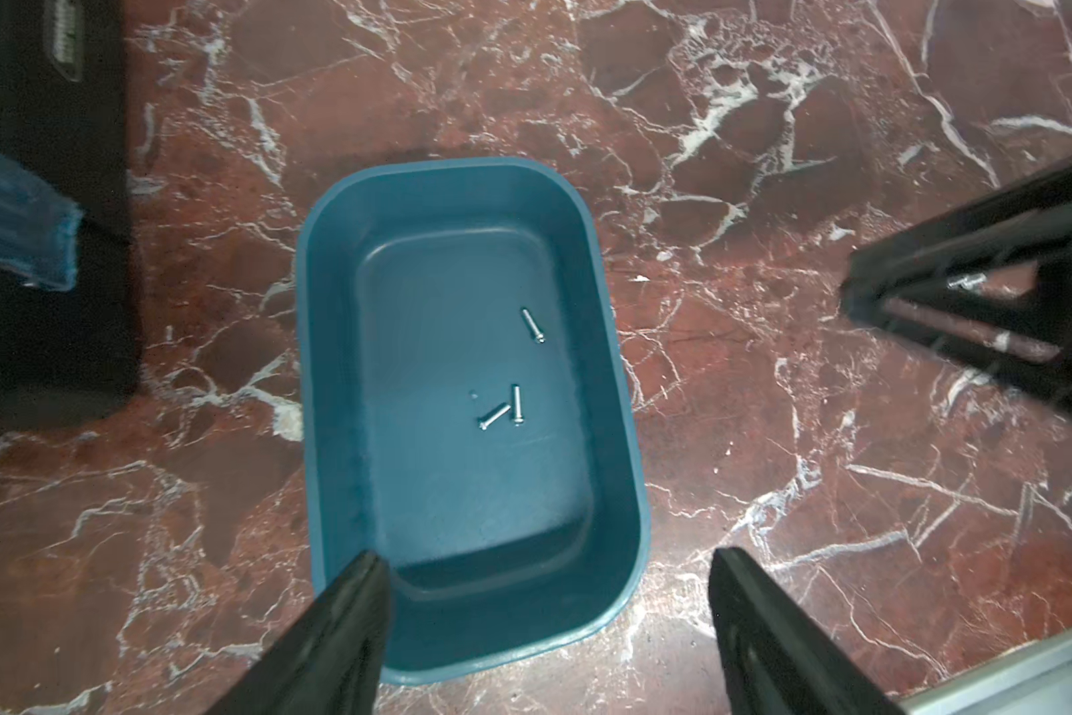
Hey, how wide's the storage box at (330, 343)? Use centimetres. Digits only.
16.6
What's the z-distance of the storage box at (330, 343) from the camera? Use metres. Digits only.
0.251
